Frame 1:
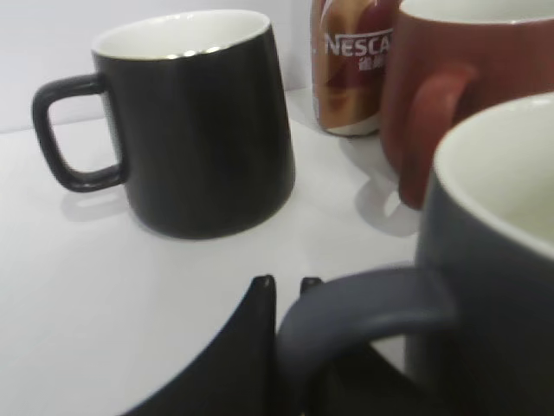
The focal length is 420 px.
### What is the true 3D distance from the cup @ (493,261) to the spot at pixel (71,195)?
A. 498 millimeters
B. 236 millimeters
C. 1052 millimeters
B.

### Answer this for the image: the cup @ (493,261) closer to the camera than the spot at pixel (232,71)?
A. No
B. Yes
B.

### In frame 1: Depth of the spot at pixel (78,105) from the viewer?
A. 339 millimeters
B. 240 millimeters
A.

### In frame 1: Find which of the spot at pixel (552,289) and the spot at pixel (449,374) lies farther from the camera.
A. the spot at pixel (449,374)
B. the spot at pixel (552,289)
A.

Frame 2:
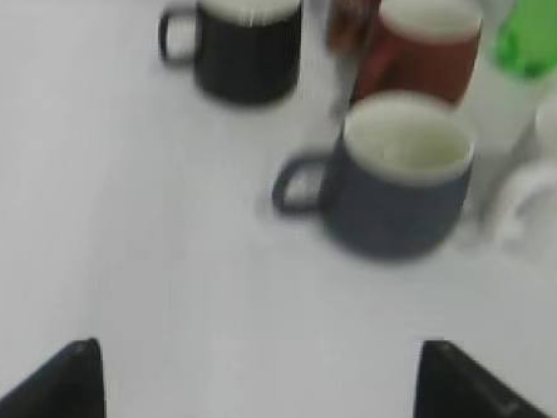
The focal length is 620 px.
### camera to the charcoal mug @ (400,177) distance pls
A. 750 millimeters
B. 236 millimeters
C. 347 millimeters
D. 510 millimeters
C.

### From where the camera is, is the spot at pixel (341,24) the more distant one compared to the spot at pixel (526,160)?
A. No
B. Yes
B.

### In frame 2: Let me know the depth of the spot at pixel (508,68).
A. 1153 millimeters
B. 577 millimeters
B.

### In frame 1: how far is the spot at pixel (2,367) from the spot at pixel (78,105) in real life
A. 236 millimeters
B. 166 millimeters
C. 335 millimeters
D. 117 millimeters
A.

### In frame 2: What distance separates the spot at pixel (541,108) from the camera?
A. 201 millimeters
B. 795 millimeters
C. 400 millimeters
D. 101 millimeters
C.

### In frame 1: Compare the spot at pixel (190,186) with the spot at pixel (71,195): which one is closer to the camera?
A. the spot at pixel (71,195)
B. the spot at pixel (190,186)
B.

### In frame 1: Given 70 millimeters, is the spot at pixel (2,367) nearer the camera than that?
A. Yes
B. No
B.

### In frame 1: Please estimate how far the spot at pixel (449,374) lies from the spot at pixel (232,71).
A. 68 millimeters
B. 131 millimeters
B.

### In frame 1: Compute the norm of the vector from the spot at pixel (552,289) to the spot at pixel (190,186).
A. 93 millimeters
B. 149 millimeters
B.

